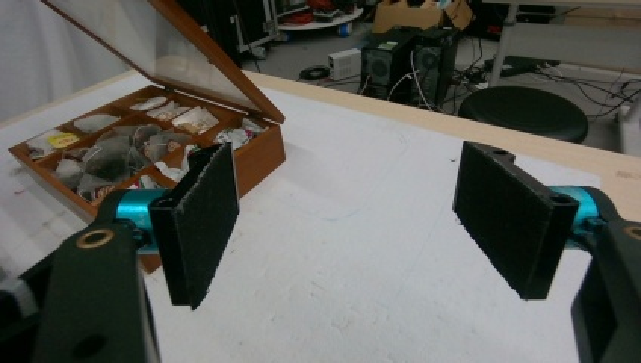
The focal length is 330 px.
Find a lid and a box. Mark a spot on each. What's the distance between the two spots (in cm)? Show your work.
Lid: pixel (179, 59), depth: about 35.7 cm
Box: pixel (430, 17), depth: about 220.5 cm
Gap in the image plane: about 132.1 cm
Depth gap = 220.5 - 35.7 = 184.8 cm
Distance = sqrt(gap in the image plane^2 + depth gap^2) = sqrt(132.1^2 + 184.8^2) = 227.2 cm
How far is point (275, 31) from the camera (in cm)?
267.5
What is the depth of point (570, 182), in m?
0.342
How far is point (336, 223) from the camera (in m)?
0.322
